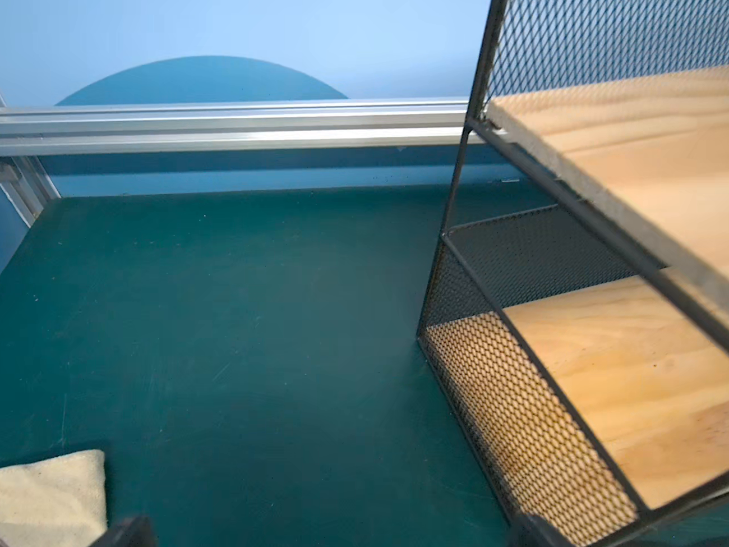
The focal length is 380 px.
Q1. Out of pixel <3, 94> and pixel <212, 435>, which one is the farther away?
A1. Comparing how far pixel <3, 94> and pixel <212, 435> are from the camera, the farther is pixel <3, 94>.

Q2. Out of pixel <361, 281> and pixel <15, 465>, which one is the farther away?
A2. Comparing how far pixel <361, 281> and pixel <15, 465> are from the camera, the farther is pixel <361, 281>.

Q3. Out of pixel <238, 271> and pixel <640, 443>, which one is the farther away?
A3. Comparing how far pixel <238, 271> and pixel <640, 443> are from the camera, the farther is pixel <238, 271>.

Q4. From the camera, how far is pixel <385, 375>?
A4. Pixel <385, 375> is at a depth of 26.3 cm.

